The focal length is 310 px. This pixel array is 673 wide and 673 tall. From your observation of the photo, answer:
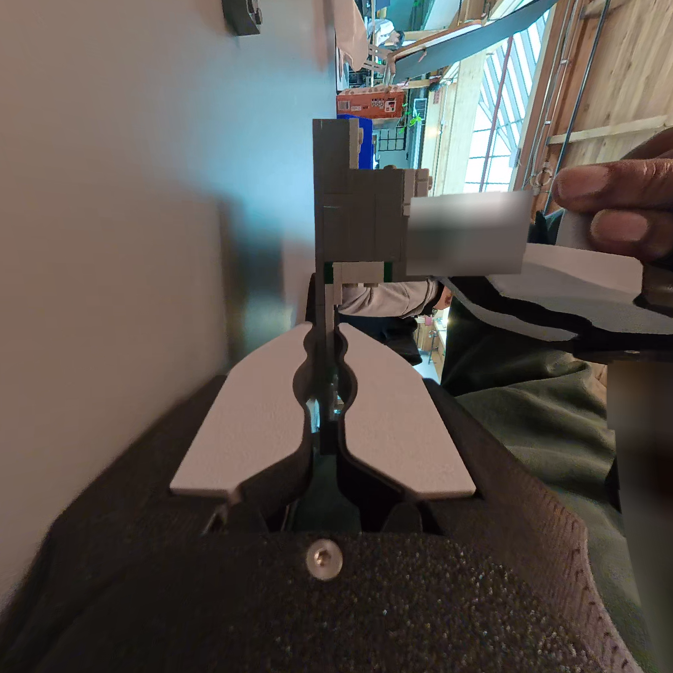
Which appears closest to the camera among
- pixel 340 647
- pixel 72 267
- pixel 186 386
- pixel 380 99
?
pixel 340 647

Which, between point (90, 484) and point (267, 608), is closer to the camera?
point (267, 608)

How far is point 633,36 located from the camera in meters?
3.383

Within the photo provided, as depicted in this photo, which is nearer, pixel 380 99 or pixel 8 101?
pixel 8 101

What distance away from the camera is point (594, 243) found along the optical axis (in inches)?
4.79

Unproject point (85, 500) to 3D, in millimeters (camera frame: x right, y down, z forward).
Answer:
(-50, 33, 59)

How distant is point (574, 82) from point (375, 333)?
16.775 feet

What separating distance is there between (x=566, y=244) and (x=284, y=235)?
0.532 feet

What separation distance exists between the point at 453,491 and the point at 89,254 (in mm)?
91

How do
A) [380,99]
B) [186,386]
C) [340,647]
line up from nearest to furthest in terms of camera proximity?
[340,647]
[186,386]
[380,99]

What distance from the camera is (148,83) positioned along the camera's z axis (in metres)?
0.082

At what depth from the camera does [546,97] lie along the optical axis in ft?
13.759

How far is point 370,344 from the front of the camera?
0.111 metres

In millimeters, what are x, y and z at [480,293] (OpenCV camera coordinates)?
(66, -20, 143)

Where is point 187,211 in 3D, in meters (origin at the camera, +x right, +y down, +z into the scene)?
(-0.048, -0.040, 0.100)

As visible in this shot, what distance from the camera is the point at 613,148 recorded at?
3.570 meters

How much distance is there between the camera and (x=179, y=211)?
0.096 m

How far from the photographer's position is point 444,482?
65mm

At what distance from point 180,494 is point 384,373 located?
6.3 centimetres

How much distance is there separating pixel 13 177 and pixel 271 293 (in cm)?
13.8

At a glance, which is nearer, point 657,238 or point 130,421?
point 130,421

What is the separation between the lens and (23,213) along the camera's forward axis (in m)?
0.052
